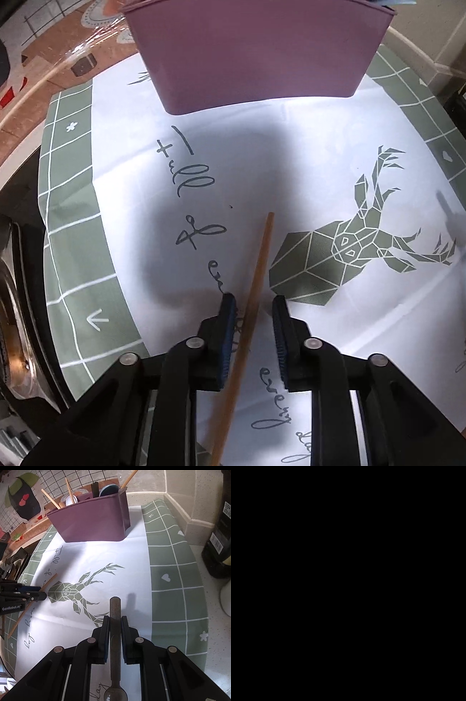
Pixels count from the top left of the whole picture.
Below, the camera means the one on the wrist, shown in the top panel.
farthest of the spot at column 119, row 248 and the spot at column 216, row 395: the spot at column 119, row 248
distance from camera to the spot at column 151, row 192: 15 cm
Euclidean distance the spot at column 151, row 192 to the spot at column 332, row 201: 12 cm
